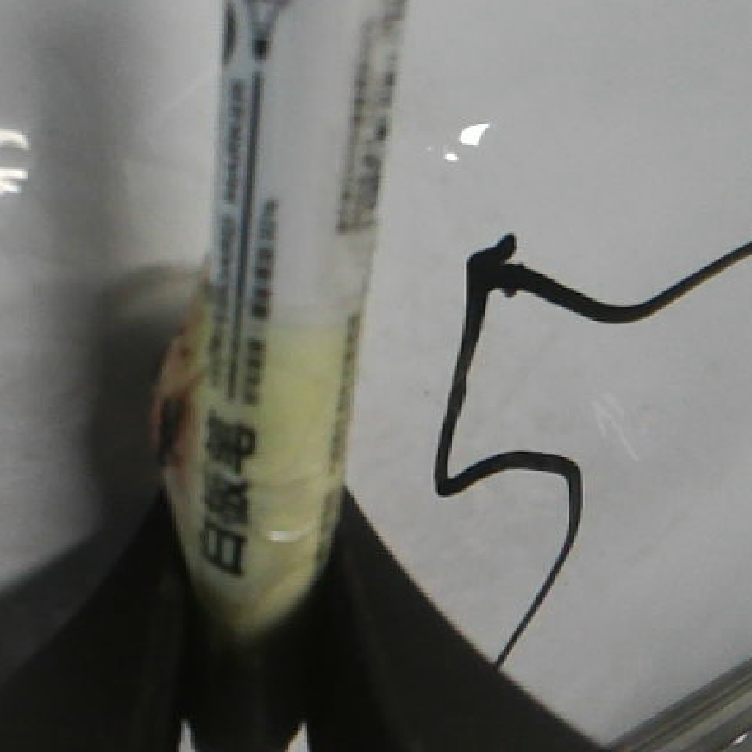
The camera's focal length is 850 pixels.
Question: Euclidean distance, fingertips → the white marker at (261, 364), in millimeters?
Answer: Measured at the fingertips, my distance to the white marker at (261, 364) is 49 mm.

